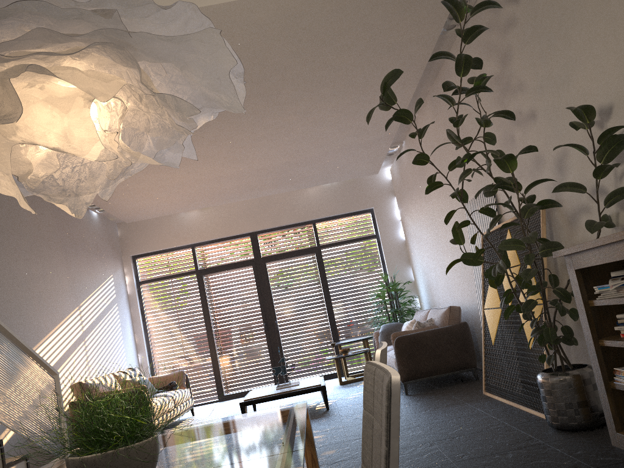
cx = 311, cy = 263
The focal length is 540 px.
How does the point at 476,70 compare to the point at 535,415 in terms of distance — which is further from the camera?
the point at 476,70

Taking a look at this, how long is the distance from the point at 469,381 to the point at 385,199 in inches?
174

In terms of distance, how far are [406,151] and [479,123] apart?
0.81 m

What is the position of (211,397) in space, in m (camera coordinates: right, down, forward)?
(-1.81, 2.42, 9.74)

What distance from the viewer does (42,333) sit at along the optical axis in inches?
252

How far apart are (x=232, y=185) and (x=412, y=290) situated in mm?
3744

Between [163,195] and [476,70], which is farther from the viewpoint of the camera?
[163,195]

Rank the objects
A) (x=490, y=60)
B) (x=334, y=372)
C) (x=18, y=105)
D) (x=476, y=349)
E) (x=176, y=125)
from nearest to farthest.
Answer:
1. (x=18, y=105)
2. (x=176, y=125)
3. (x=490, y=60)
4. (x=476, y=349)
5. (x=334, y=372)

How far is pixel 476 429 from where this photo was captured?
412cm

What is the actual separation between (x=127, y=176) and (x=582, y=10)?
2996 mm

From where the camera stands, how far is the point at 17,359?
402 cm

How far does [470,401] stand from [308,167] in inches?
179

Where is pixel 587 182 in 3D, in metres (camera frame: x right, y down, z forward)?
(1.84, -0.54, 3.61)

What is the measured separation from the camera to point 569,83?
11.8 ft

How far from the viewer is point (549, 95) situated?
12.7 feet

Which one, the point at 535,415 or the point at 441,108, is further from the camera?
the point at 441,108

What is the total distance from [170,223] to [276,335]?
2.84 m

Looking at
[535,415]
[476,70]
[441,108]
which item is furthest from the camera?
[441,108]

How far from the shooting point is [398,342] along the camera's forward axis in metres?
6.36

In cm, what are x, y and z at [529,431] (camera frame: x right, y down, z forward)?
(152, 117, 376)

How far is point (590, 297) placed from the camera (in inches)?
126

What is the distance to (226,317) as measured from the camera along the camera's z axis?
9906mm

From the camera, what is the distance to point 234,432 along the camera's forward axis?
1886 mm
